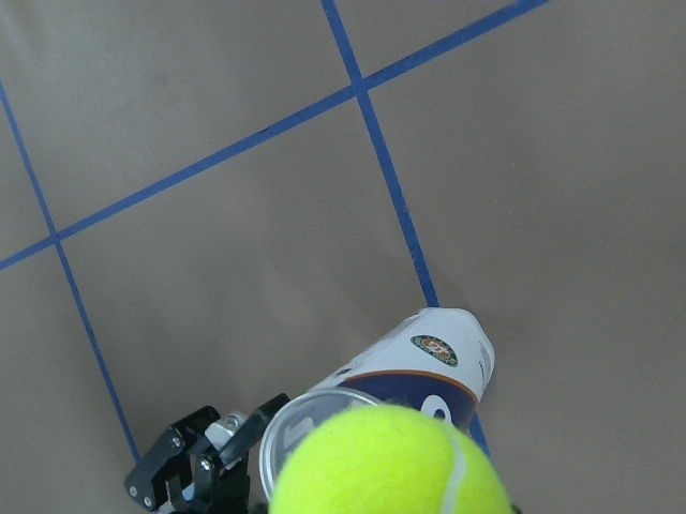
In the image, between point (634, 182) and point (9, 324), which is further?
point (9, 324)

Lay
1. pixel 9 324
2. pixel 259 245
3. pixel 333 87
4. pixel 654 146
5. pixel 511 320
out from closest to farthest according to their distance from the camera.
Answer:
1. pixel 654 146
2. pixel 511 320
3. pixel 333 87
4. pixel 259 245
5. pixel 9 324

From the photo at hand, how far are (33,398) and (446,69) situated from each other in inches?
25.14

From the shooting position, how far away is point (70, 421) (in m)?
0.616

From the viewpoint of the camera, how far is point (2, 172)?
584 millimetres

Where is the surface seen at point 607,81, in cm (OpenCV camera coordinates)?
(17.4, -11.4, 32.5)

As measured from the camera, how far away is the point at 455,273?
38.8 cm

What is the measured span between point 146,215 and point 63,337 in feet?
0.695

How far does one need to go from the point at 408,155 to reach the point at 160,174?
0.254 meters

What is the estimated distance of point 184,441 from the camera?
0.352 metres

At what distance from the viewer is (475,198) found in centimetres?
37.2

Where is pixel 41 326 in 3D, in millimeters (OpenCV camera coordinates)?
(-371, 87, 606)

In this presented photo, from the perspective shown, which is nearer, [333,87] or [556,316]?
[556,316]

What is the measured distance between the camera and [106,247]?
53.6 cm

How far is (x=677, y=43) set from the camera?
0.306m

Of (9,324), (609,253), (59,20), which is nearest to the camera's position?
(609,253)

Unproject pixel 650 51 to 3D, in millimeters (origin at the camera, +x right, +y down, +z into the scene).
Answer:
(195, -129, 313)

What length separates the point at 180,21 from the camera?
1.471 feet

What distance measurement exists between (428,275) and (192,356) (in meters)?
0.269

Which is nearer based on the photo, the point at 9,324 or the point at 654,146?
the point at 654,146

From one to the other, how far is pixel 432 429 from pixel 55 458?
2.229 feet

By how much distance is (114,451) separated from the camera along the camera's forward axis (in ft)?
1.943

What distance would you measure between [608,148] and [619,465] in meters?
0.231
